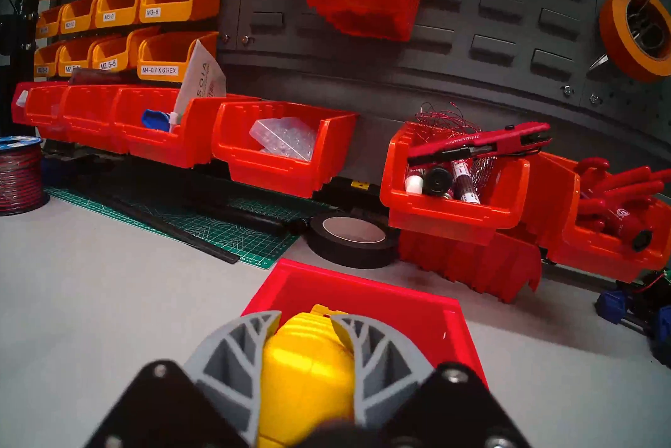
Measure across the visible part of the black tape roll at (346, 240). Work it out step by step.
Real size ≈ 10.8 cm
Edge pixels: (309, 227), (396, 256)
Size in pixels = sqrt((396 - 309)^2 + (256 - 227)^2) = 92 px
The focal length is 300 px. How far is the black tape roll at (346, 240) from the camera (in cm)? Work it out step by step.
Distance = focal length * real size / size in pixels = 300 * 10.8 / 92 = 35.2 cm
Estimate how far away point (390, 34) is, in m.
0.310
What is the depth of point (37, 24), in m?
0.431
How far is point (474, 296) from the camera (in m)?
0.316
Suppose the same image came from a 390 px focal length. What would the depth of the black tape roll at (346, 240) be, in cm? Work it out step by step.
Distance = focal length * real size / size in pixels = 390 * 10.8 / 92 = 45.8 cm
